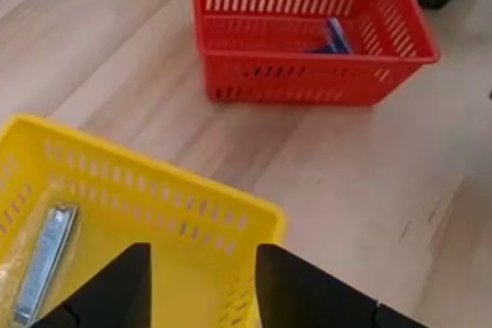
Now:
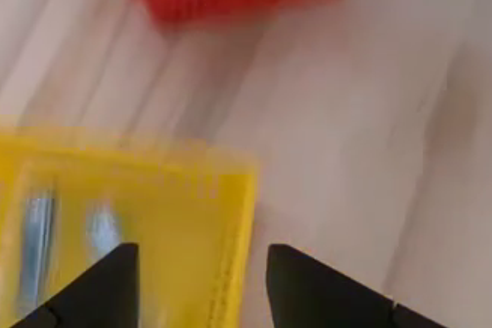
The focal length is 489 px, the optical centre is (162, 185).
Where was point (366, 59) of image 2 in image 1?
[385, 165]
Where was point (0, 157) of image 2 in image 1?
[47, 157]
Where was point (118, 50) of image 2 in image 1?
[168, 106]
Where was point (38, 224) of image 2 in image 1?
[61, 231]
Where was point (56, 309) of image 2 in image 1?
on the gripper
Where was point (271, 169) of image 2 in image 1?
[288, 237]
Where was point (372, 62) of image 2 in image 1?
[390, 169]
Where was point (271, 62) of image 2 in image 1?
[302, 148]
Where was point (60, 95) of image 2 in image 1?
[107, 129]
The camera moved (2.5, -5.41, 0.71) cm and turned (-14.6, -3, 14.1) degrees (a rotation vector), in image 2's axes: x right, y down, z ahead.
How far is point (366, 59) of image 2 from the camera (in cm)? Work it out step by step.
Match in image 1: (385, 165)
Lens distortion: small
Corrected for the turn = (385, 165) rotated by (14.6, 3, -14.1) degrees = (402, -28)
Shift in y = -28 - 59 = -87 px
Pixels from centre = -28 - 185 = -213 px
Depth = (focal length · move down - pixels from centre · move ahead) / shift = (489 · (-5.41) - (-213) · 0.71) / (-87) = (-2645.49 - (-151.23)) / (-87) = -2494.26 / (-87) = 28.7 cm
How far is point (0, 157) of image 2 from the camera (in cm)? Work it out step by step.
Match in image 1: (47, 157)
Lens distortion: small
Corrected for the turn = (47, 157) rotated by (14.6, 3, -14.1) degrees = (50, 57)
Shift in y = 57 - 157 = -100 px
Pixels from centre = 57 - 185 = -128 px
Depth = (focal length · move down - pixels from centre · move ahead) / shift = (489 · (-5.41) - (-128) · 0.71) / (-100) = (-2645.49 - (-90.88)) / (-100) = -2554.61 / (-100) = 25.5 cm
